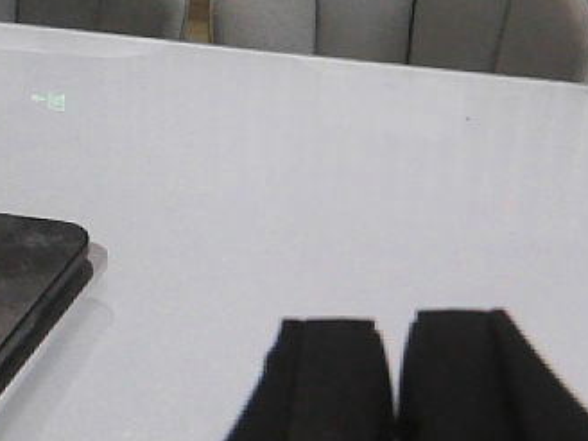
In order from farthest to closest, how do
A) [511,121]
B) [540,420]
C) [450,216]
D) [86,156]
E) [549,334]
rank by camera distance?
[511,121] → [86,156] → [450,216] → [549,334] → [540,420]

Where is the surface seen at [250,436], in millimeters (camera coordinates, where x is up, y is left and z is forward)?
(-23, 5, 98)

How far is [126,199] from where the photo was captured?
58.5cm

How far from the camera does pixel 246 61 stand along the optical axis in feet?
2.783

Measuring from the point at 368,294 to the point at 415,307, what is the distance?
1.08 inches

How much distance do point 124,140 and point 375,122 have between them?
20.1 centimetres

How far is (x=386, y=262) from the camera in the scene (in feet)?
1.725

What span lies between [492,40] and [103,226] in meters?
0.683

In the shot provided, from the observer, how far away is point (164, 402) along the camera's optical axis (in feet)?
1.342

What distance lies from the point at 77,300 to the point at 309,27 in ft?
2.386

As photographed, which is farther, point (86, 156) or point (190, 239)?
point (86, 156)

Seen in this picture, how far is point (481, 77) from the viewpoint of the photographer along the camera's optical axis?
837mm

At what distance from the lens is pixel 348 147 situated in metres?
0.676

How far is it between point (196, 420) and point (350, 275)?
0.476ft

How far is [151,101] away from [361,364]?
2.157ft

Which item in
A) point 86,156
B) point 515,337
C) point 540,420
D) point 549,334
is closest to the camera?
point 540,420

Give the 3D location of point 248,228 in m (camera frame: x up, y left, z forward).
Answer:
(-0.005, 0.028, 0.557)

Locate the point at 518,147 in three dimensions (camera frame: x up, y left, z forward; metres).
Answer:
(0.057, -0.179, 0.690)

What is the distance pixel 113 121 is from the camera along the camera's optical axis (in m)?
0.701

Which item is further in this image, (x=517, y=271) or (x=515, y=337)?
(x=517, y=271)

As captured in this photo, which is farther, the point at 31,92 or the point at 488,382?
the point at 31,92

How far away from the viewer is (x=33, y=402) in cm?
40.7

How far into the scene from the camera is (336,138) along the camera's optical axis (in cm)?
69.3
